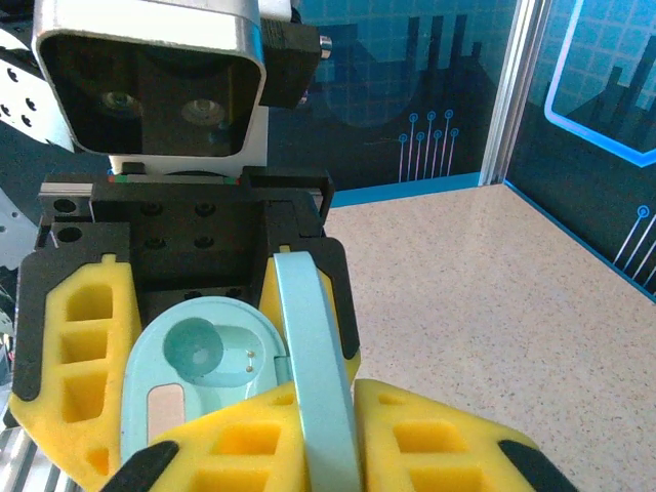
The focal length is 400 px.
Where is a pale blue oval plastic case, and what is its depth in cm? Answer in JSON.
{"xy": [215, 347], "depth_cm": 10.8}
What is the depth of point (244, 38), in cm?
8.0
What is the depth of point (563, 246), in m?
0.650
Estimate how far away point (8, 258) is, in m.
0.384
